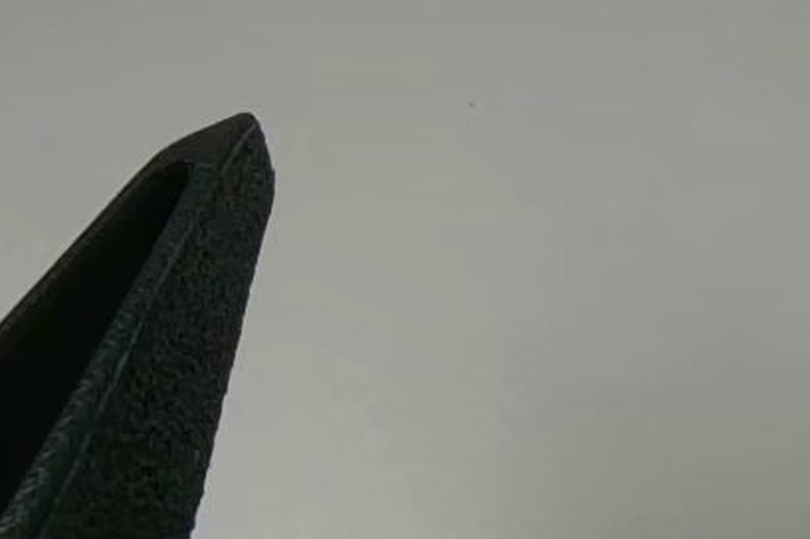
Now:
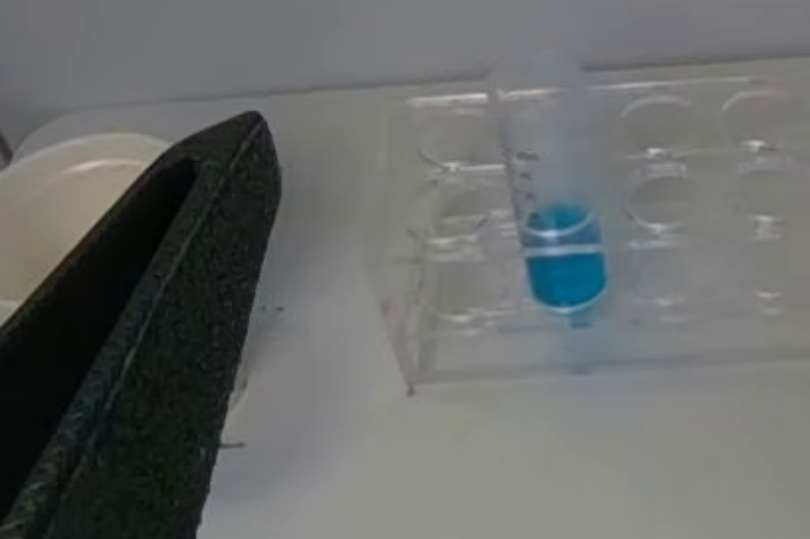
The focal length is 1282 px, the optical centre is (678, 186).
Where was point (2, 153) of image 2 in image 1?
out of view
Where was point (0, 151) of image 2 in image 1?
out of view
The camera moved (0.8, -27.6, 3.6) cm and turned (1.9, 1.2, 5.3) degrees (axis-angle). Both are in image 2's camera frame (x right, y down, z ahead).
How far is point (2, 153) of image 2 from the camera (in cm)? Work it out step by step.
In image 1: out of view, so can't triangulate
Estimated depth ≈ 65.5 cm
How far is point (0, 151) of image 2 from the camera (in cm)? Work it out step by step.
In image 1: out of view, so can't triangulate
Estimated depth ≈ 65.5 cm
